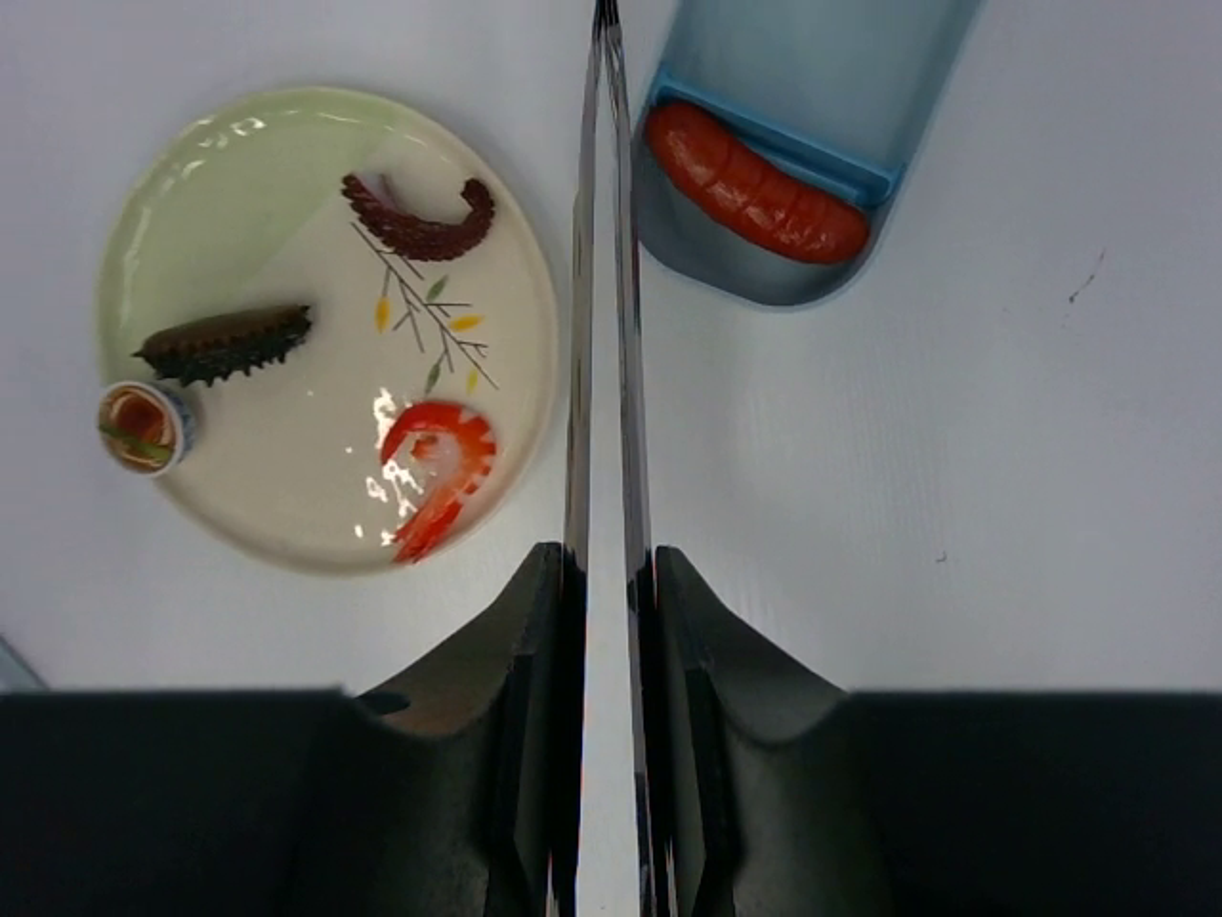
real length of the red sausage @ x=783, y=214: 9.3 cm
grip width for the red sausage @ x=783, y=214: 2.7 cm
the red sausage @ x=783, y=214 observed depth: 27.9 cm
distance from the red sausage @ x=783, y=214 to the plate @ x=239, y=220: 22.9 cm
